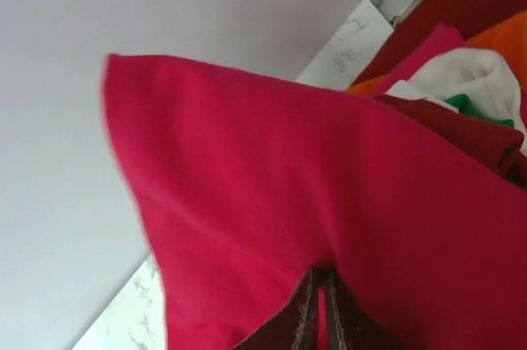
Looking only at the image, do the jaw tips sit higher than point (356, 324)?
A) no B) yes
B
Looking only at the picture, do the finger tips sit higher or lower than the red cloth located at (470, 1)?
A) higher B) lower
B
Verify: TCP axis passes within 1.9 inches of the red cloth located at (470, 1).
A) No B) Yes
A
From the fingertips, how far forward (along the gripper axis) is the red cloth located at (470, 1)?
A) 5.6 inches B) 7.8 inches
B
